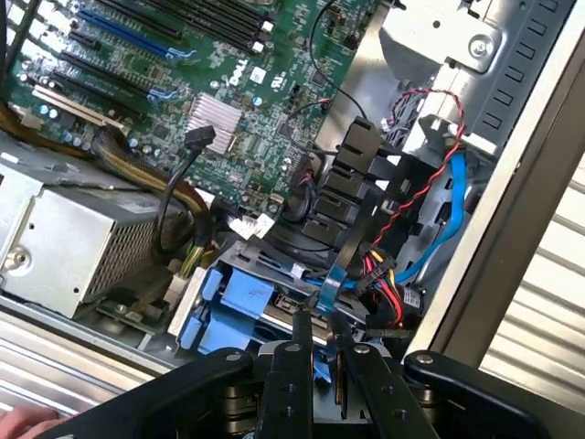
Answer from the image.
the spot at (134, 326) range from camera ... 22.6 centimetres
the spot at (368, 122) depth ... 27.4 centimetres
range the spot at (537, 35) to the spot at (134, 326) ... 35.1 centimetres
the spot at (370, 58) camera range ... 35.7 centimetres
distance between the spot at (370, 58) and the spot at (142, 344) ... 32.4 centimetres
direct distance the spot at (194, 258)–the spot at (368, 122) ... 17.1 centimetres
